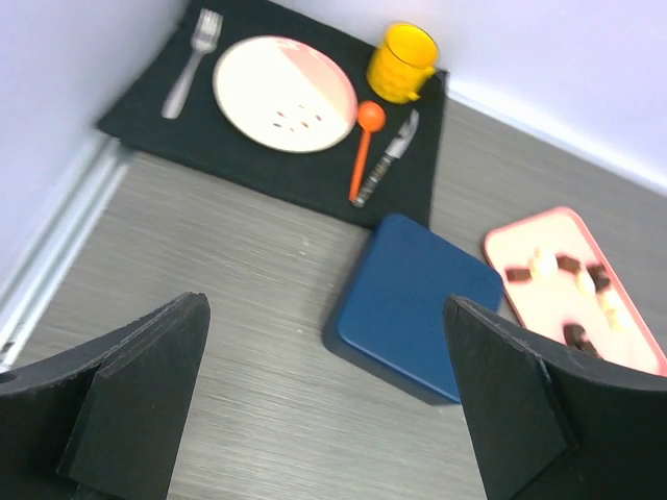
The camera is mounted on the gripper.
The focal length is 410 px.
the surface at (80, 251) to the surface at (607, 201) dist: 0.839 m
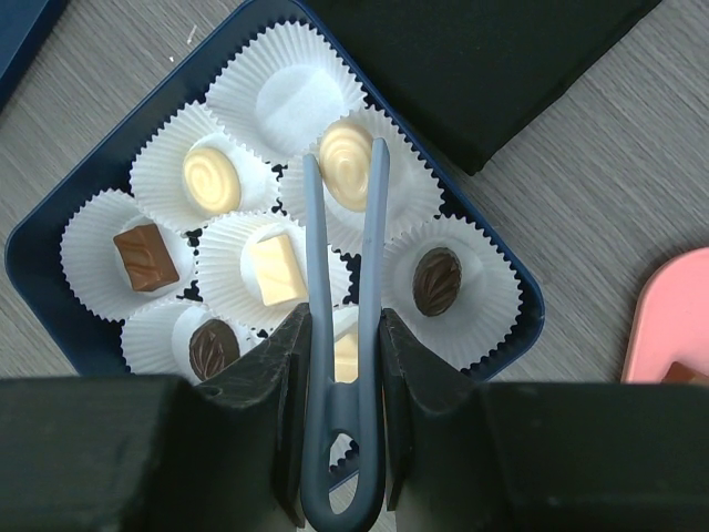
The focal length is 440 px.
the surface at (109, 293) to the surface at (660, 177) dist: 0.290 m
